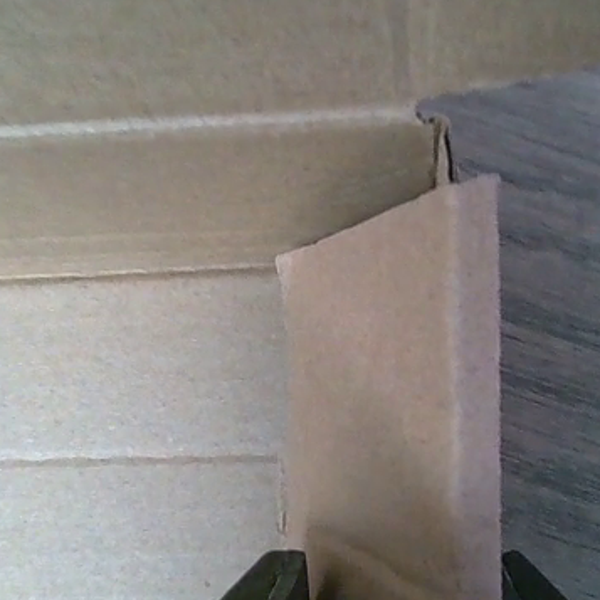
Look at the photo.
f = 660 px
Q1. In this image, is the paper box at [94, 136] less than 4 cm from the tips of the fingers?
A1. No.

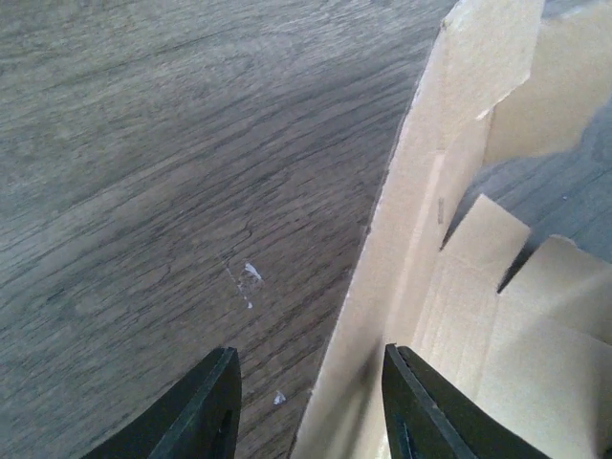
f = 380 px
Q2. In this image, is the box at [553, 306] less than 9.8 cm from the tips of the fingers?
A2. No.

